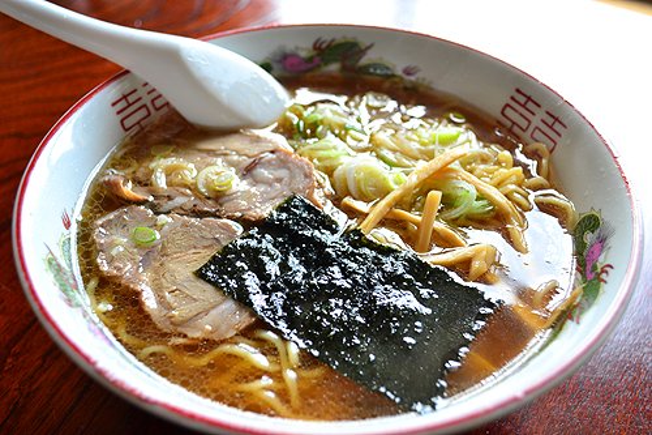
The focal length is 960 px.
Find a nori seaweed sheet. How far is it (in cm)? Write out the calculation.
Pixel: (354, 301)
Opposite edges: (231, 243), (460, 353)
Size in pixels = √((460 − 231)² + (353 − 243)²) = 254 px
Actual size ≈ 7.7 cm
Distance = focal length × actual size / size in pixels = 960 × 7.7 / 254 = 29.1 cm
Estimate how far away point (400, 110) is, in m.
0.370
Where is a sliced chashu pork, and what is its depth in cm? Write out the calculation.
Pixel: (230, 152)
Opposite edges: (102, 180), (313, 170)
Size in pixels = √((313 − 102)² + (180 − 170)²) = 211 px
Actual size ≈ 7.3 cm
Distance = focal length × actual size / size in pixels = 960 × 7.3 / 211 = 33.2 cm
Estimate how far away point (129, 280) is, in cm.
29.9
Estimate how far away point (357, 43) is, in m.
0.381
